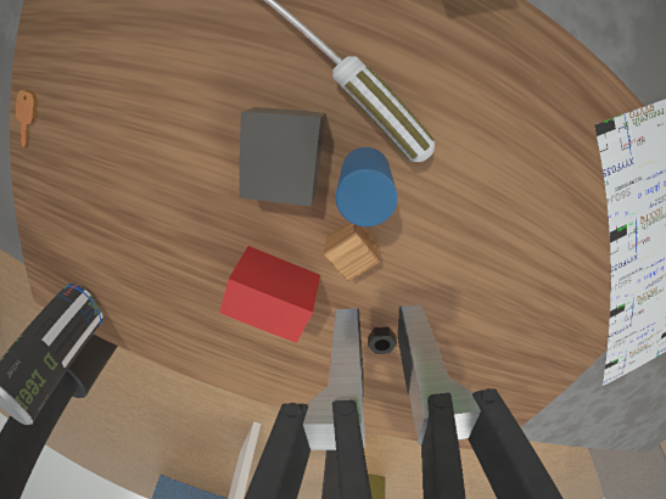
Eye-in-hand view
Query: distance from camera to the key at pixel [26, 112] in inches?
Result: 6.7
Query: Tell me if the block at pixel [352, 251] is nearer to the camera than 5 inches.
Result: no
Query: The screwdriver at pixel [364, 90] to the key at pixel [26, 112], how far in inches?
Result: 10.2
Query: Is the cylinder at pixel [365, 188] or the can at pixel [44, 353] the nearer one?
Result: cylinder
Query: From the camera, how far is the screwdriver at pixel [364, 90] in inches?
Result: 5.9
